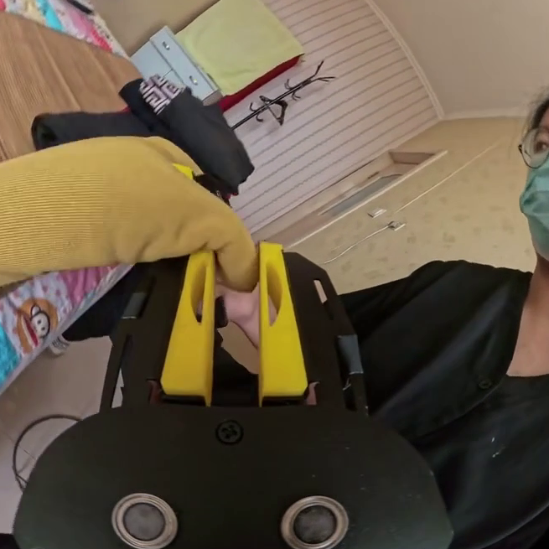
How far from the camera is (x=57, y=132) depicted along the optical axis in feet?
1.052

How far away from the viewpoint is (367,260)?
165.1 cm

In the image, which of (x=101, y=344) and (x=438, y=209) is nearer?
(x=101, y=344)

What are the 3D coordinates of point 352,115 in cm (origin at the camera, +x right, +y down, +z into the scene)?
(125.6, -233.4, 297.7)

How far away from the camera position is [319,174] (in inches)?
134.75

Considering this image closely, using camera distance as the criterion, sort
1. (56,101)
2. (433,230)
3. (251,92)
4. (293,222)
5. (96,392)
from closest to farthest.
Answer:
1. (56,101)
2. (96,392)
3. (433,230)
4. (251,92)
5. (293,222)

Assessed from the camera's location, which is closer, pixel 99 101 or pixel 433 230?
pixel 99 101

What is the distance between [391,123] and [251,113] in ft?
7.378

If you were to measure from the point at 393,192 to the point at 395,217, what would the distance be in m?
0.570

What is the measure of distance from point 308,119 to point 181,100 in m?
3.035

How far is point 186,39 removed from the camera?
1.923m

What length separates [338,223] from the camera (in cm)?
245.2

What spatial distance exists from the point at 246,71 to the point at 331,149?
1.678 meters

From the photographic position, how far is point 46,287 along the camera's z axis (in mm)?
308

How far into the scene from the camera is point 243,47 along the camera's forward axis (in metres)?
2.075

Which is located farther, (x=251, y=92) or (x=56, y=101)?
(x=251, y=92)

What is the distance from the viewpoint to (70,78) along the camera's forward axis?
1.618 feet

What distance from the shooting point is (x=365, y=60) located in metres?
2.499

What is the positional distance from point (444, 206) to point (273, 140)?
8.111 ft

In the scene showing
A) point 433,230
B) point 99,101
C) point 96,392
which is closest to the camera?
point 99,101

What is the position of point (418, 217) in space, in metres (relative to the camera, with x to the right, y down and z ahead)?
(1.151, -0.415, 1.662)

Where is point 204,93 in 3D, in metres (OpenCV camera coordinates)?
(-0.782, -2.143, 2.199)

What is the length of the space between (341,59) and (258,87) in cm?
136.4
